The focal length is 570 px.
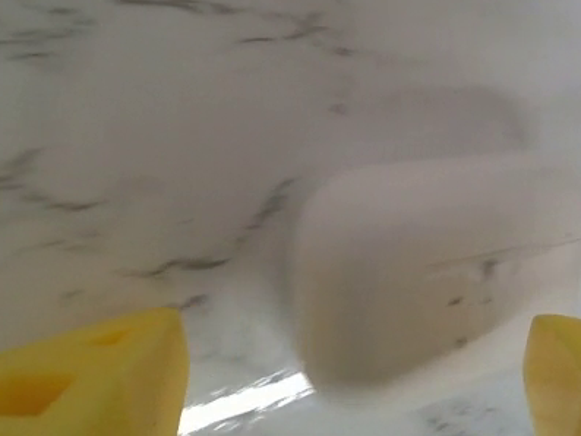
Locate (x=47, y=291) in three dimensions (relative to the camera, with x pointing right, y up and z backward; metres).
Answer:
(-0.036, -0.011, -0.090)

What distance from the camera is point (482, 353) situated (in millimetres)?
98

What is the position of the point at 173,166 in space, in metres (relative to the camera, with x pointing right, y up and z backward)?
(-0.018, 0.008, -0.091)

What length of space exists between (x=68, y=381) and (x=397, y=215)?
49 mm

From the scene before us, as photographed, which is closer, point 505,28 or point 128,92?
point 128,92

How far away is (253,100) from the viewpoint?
9.3cm

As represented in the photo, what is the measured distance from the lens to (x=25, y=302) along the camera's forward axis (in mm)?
89

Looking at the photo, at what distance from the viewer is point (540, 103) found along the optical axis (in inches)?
4.53

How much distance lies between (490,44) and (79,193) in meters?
0.079

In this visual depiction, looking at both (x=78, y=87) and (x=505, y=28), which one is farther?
(x=505, y=28)

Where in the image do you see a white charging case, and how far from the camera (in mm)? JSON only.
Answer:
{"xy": [435, 262], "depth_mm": 88}

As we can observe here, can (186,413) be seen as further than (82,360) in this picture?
Yes

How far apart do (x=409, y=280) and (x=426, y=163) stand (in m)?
0.029

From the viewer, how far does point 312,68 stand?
0.311 ft

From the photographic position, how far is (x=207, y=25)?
87mm

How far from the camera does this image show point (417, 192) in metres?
0.090

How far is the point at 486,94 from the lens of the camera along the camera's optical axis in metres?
0.109
